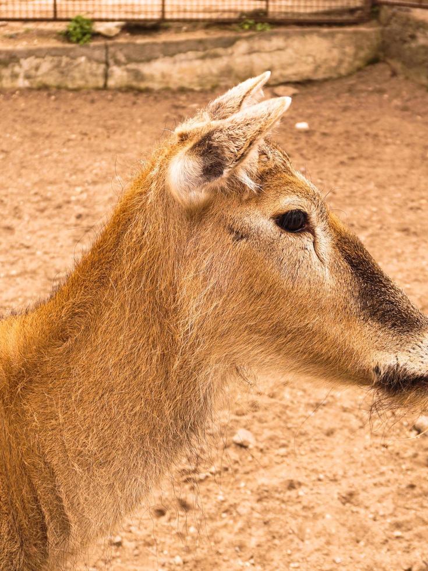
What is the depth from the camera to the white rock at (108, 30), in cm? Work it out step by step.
Opposite edges: (92, 28), (123, 28)
Actual size across the view ≈ 30.2 cm
Size in the image = 123 − 92 = 31 px
Focal length ≈ 990 px
Depth = focal length × actual size / size in the image = 990 × 30.2 / 31 = 964.5 cm
